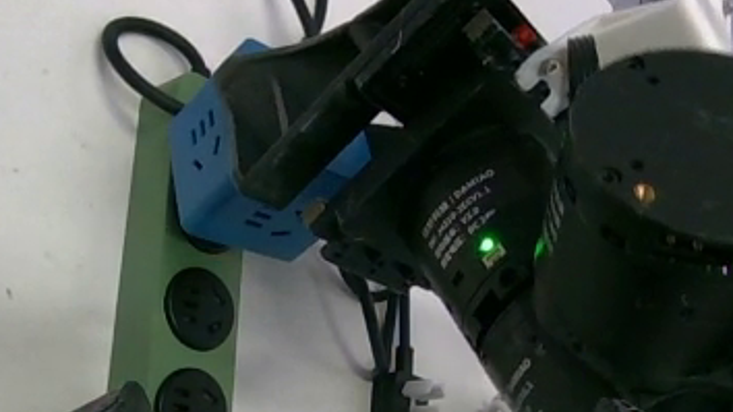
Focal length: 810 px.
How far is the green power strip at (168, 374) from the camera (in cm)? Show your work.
True size ≈ 5.2 cm
Opposite edges: (110, 371), (232, 379)
Size in the image = √((232 − 110)² + (379 − 371)²) = 122 px
Depth = focal length × true size / size in the image = 810 × 5.2 / 122 = 34.5 cm
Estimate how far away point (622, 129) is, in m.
0.162
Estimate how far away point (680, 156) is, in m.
0.159
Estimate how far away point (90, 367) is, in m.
0.340
